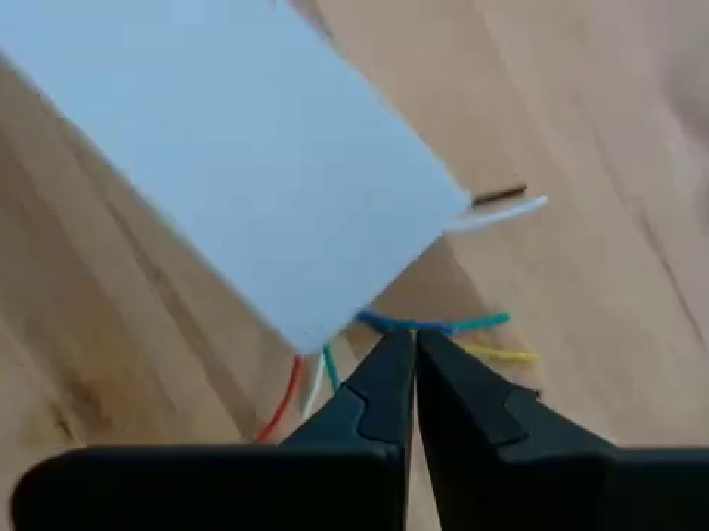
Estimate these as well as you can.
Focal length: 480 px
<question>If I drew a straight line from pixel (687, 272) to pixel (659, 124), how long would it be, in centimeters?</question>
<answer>My estimate is 5.2 cm.</answer>
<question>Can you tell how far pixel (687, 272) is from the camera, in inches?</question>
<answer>Depth: 6.4 in.</answer>
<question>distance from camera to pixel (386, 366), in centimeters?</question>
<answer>Close to 8.1 cm.</answer>
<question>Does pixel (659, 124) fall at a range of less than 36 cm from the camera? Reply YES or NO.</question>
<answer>YES</answer>
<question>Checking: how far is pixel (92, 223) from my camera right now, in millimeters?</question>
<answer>Approximately 151 mm.</answer>
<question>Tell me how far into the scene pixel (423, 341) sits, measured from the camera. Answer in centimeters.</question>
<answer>9.4 cm or so.</answer>
